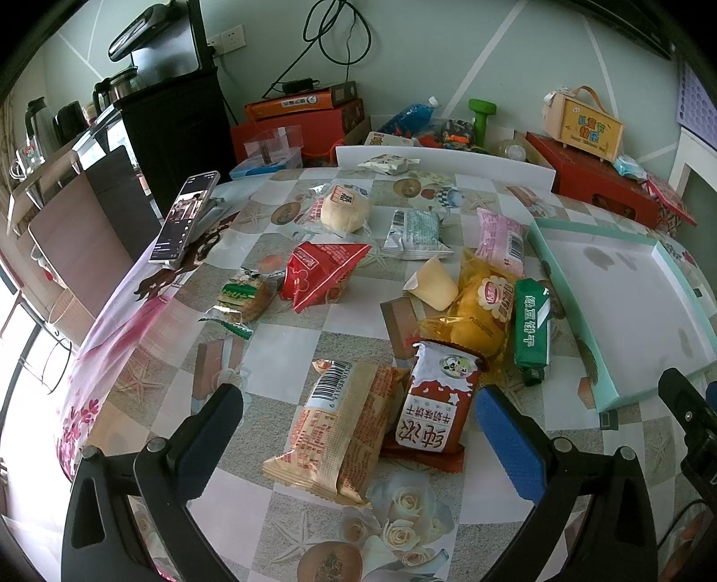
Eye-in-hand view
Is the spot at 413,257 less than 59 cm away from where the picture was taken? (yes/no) yes
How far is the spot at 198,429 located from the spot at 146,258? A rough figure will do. about 41 cm
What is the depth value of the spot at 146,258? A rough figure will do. about 34 cm
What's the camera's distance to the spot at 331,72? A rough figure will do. about 54 cm
